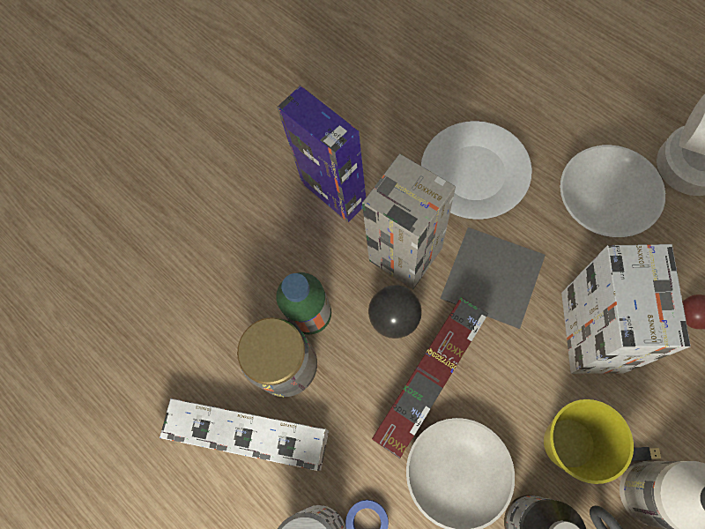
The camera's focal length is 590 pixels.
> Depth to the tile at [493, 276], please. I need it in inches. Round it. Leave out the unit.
30
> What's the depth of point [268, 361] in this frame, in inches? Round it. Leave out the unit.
26
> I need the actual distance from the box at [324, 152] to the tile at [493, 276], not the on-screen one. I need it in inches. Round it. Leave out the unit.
11
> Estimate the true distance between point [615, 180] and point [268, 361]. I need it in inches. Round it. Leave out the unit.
21
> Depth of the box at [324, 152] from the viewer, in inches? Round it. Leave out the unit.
26
